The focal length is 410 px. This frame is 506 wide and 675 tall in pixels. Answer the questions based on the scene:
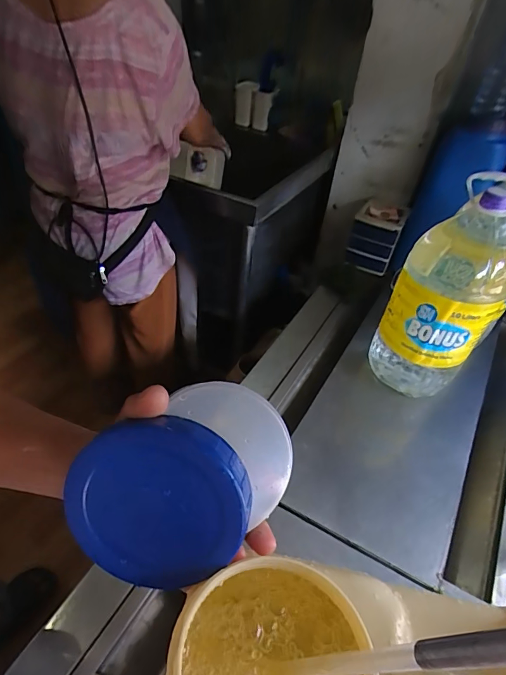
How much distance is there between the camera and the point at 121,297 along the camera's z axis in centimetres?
116.0

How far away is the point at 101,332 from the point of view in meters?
1.447

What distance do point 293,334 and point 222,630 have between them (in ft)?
2.949

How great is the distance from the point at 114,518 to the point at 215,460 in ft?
0.270

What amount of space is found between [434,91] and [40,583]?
1783 mm

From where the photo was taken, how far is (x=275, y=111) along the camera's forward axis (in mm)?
1719

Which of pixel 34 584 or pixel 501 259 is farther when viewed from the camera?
pixel 34 584

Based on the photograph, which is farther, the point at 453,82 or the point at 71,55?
the point at 453,82

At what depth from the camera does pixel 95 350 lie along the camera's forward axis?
5.004ft

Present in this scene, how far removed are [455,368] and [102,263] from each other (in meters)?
0.899

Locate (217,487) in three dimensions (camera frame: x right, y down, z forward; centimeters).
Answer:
(-2.2, 9.3, 23.8)

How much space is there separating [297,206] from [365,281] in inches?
14.40

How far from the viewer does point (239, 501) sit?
238 mm

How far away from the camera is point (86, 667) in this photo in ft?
1.672

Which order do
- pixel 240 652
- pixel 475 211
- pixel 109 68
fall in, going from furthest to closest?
pixel 109 68, pixel 475 211, pixel 240 652

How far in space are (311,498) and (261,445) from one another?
19.43 inches

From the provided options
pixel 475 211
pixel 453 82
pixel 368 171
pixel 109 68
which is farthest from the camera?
pixel 368 171

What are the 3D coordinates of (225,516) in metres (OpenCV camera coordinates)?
(-0.018, 0.113, 0.242)

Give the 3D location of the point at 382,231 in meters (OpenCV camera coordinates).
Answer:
(0.398, -0.313, 1.349)

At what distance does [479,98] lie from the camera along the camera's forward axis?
1.181 metres

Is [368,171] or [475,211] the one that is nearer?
[475,211]

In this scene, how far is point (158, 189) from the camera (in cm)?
103.1

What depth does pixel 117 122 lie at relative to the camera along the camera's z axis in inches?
36.37
